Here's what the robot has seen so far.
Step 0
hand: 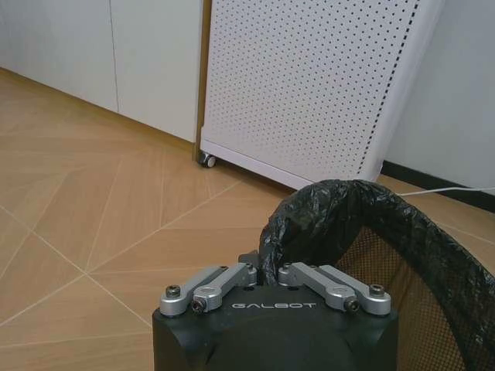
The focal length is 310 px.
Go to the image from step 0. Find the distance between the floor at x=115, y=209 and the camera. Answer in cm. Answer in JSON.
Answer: {"result_cm": 79.2}
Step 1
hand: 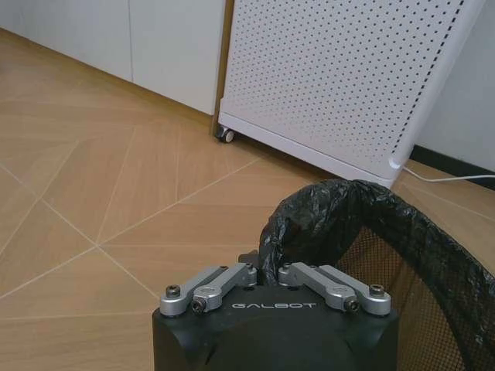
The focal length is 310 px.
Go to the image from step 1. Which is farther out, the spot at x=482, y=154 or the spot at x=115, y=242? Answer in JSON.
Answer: {"result": "spot at x=482, y=154"}
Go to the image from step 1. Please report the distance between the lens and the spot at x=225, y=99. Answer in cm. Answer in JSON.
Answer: {"result_cm": 94.0}
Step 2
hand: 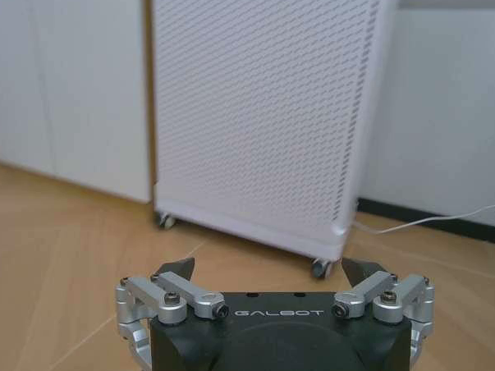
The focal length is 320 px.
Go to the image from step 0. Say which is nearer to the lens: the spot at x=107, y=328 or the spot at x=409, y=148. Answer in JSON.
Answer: {"result": "spot at x=107, y=328"}
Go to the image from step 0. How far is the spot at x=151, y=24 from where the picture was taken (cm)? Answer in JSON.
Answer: {"result_cm": 95.6}
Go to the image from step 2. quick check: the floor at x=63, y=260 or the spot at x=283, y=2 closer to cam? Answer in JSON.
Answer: {"result": "spot at x=283, y=2"}
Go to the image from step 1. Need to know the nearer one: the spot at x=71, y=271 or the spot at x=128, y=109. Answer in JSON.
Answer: {"result": "spot at x=71, y=271"}
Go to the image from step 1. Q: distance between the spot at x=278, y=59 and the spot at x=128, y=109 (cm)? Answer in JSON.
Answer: {"result_cm": 60.8}
